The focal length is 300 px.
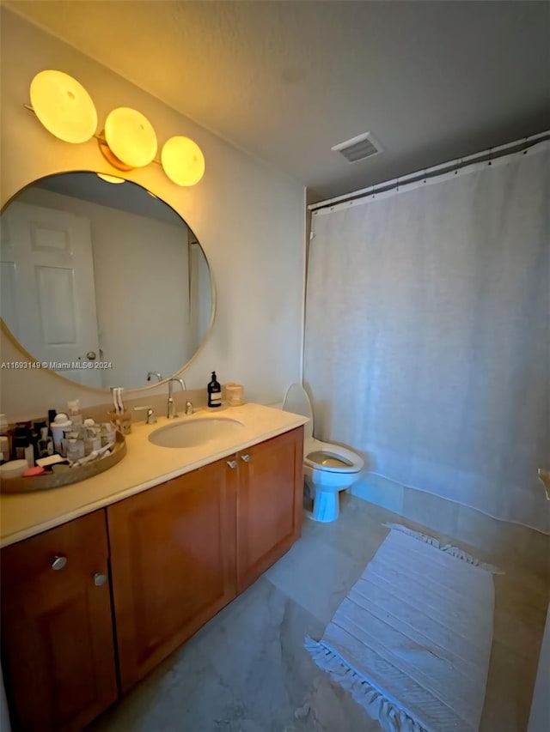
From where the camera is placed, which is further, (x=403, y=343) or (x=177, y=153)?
(x=403, y=343)

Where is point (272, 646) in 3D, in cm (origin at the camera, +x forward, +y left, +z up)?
(120, 1, -111)

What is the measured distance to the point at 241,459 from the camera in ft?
4.04

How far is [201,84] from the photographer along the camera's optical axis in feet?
4.24

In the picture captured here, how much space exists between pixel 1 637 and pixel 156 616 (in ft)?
1.47

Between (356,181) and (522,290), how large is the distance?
1245 millimetres

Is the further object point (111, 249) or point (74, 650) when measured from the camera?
point (111, 249)

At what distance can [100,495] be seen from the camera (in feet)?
2.73

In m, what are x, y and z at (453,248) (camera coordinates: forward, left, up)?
(1.70, -1.00, 0.66)

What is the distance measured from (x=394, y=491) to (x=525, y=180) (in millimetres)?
1899

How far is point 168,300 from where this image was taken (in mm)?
1536

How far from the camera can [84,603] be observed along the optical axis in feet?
2.72

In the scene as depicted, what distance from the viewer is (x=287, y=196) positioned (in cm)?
206

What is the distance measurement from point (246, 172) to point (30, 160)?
3.52 ft

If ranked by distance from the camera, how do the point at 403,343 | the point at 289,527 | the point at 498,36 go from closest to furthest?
the point at 498,36, the point at 289,527, the point at 403,343

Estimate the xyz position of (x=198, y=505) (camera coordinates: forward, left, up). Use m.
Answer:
(1.09, 0.28, -0.50)

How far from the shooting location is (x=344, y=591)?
1.47m

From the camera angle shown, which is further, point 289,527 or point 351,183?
point 351,183

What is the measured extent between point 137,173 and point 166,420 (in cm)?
111

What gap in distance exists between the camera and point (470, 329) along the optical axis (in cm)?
168

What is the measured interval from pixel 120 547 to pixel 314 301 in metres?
1.89

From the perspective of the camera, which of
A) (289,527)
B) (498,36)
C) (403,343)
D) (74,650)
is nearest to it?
(74,650)

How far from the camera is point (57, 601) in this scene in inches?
30.6
